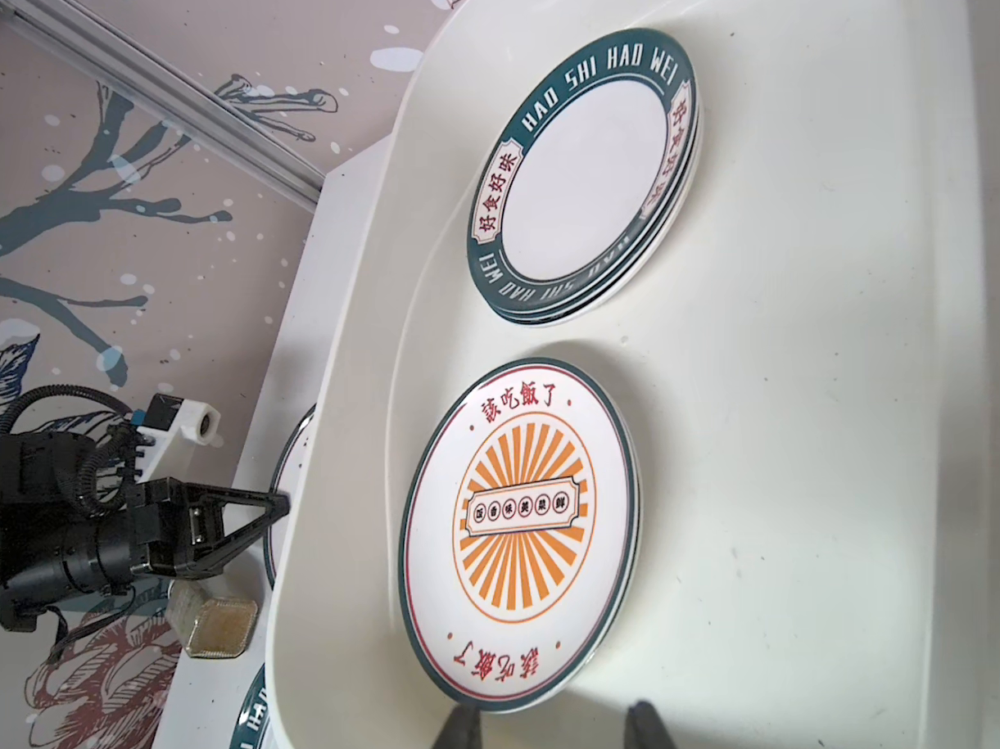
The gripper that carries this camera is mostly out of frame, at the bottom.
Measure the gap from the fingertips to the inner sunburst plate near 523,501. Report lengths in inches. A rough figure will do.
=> 9 inches
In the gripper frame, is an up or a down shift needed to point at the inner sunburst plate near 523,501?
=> down
